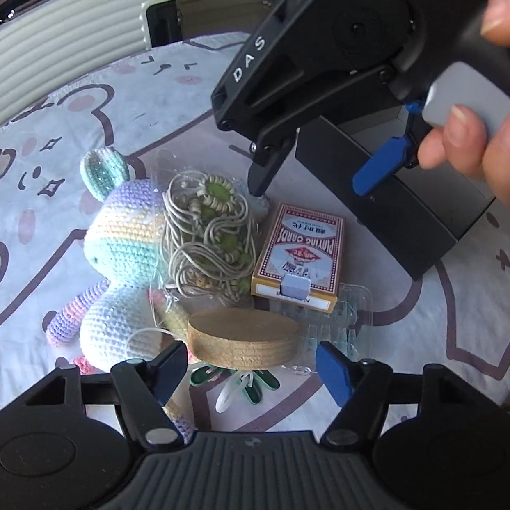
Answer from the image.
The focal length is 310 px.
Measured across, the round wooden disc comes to 5.5 cm.
